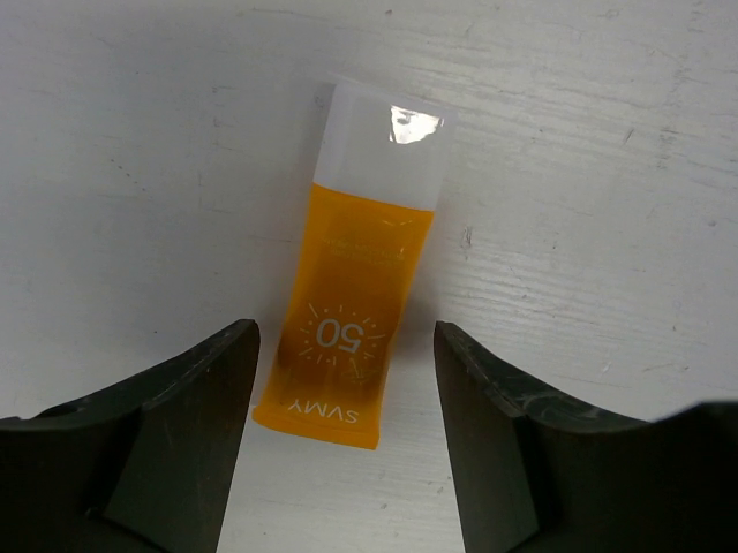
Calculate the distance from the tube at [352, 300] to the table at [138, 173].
The tube at [352, 300] and the table at [138, 173] are 7.6 centimeters apart.

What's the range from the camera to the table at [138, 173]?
The distance between the lens and the table at [138, 173] is 13.8 centimeters.

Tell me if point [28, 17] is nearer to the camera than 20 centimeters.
Yes.

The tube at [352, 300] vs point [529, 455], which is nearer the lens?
Comparing the tube at [352, 300] and point [529, 455], the smaller distance from the camera belongs to point [529, 455].

